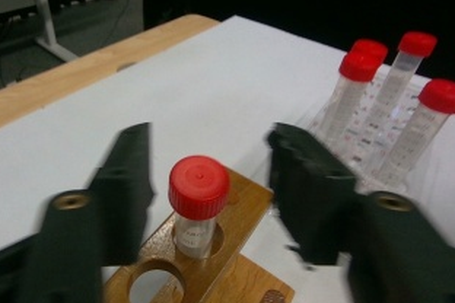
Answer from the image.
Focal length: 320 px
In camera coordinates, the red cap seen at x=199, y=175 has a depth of 10.7 cm.
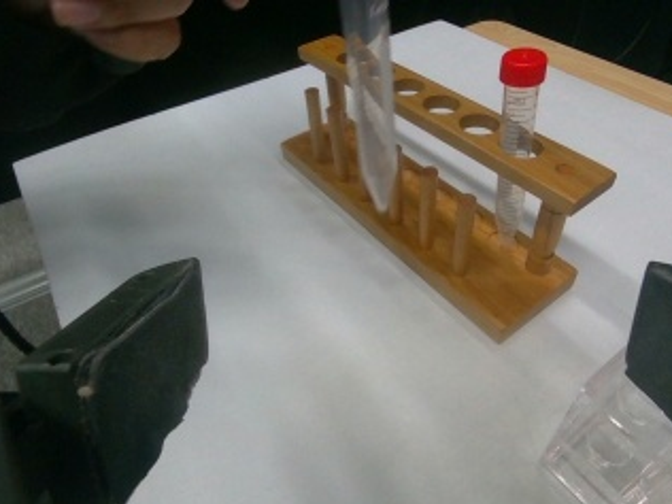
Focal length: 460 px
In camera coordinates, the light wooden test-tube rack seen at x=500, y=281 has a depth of 27.1 cm.
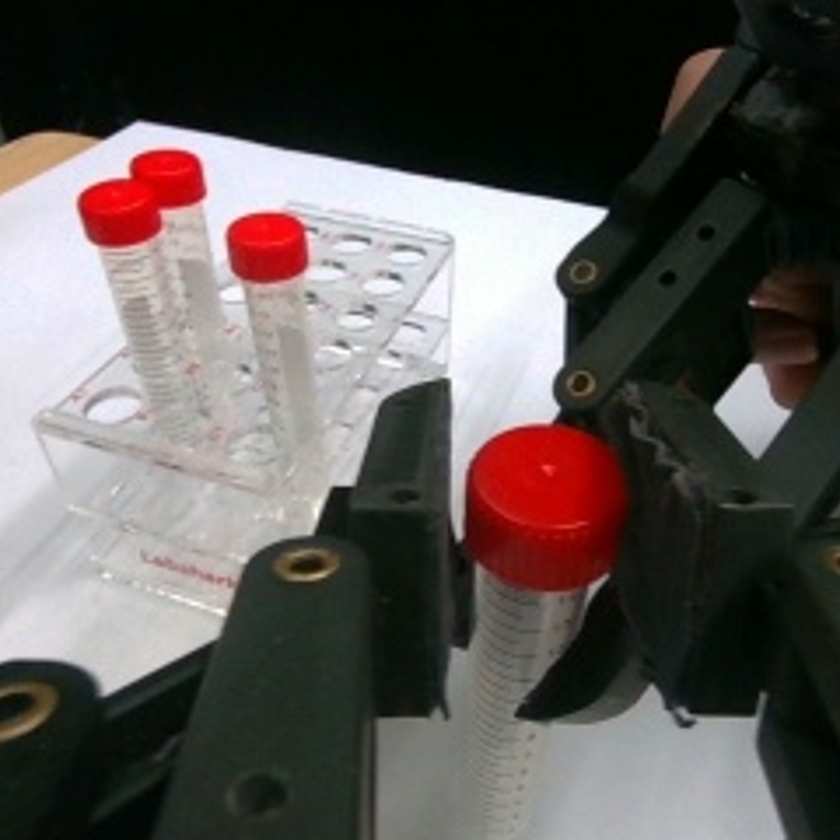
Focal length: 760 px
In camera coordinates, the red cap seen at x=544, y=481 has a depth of 9.0 cm.
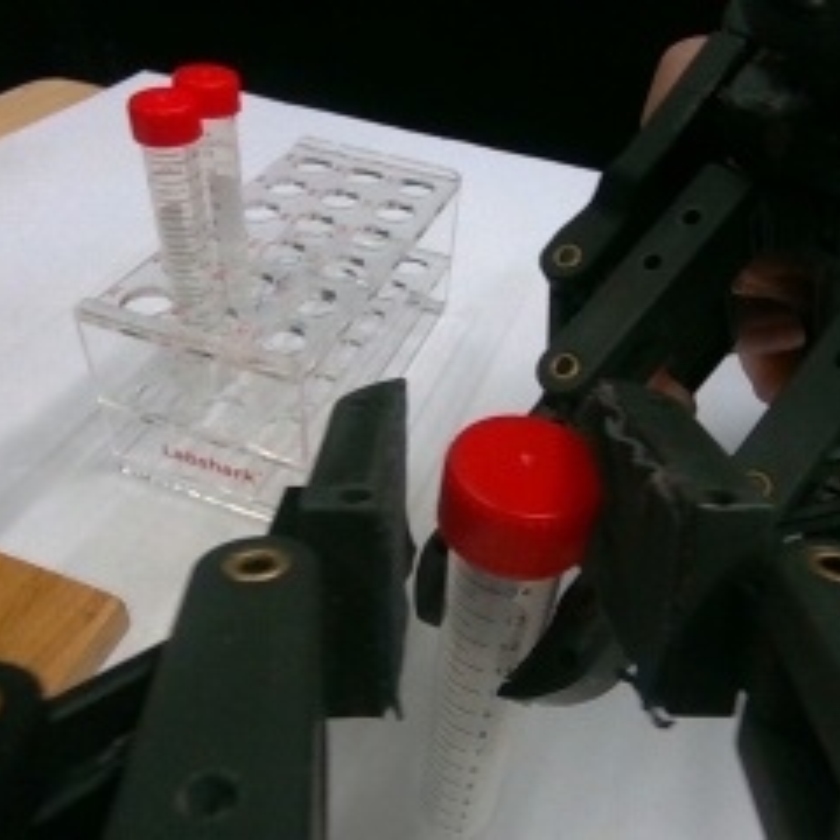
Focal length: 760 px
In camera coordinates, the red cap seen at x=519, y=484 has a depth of 8.8 cm.
